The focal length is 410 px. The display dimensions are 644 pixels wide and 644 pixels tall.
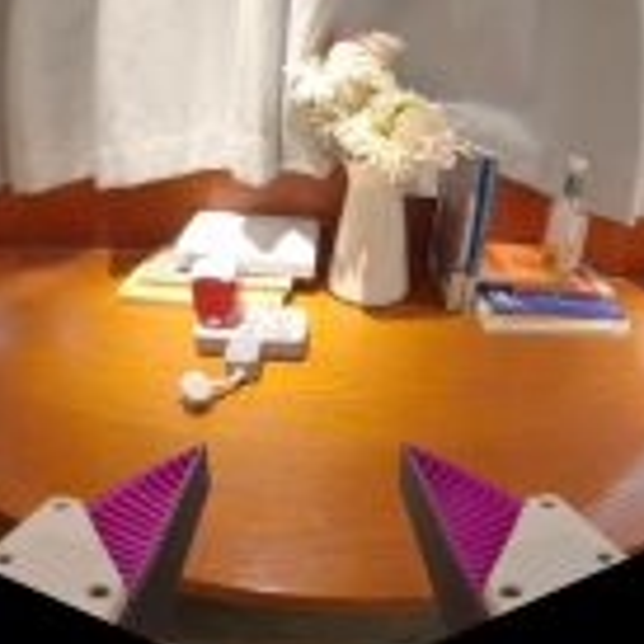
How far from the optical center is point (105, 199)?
75.0cm

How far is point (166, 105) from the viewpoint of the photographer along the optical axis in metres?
0.560

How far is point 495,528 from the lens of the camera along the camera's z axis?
0.094m

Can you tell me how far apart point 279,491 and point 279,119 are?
48.3cm

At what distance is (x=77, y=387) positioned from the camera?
0.443 metres

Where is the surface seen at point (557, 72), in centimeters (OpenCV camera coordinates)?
(43.3, -43.1, 54.1)

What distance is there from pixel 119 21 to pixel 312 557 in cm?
70.9

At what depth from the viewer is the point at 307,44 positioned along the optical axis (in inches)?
17.71

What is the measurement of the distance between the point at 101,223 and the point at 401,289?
63.7cm

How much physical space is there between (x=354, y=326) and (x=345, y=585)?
14.55 inches

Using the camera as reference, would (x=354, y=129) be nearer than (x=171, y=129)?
Yes

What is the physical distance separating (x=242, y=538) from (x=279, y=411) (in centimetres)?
15.8

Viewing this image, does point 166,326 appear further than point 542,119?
No

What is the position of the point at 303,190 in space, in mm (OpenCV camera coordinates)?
(-32, -238, 719)

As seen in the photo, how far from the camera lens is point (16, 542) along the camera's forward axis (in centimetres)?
6.7

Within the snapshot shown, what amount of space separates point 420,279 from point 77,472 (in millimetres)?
602

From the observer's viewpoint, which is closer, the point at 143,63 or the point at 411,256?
the point at 143,63

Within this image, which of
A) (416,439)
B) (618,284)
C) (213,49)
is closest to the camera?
(416,439)

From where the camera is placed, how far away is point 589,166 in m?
0.569

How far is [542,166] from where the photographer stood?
63.6 centimetres

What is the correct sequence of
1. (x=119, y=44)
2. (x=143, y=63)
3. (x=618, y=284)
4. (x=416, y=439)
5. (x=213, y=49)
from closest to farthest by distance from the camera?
(x=416, y=439) → (x=119, y=44) → (x=143, y=63) → (x=213, y=49) → (x=618, y=284)

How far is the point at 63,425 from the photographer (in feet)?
1.277

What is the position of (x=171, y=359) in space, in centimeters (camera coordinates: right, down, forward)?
(-19.2, 5.0, 50.4)
